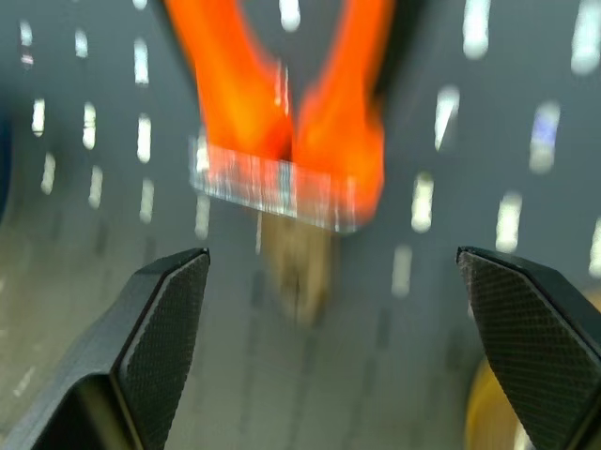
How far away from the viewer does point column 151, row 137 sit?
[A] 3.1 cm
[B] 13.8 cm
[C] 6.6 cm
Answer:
B
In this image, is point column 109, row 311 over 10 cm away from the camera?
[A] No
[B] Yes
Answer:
A
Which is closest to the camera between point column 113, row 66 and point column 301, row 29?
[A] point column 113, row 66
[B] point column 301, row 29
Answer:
B
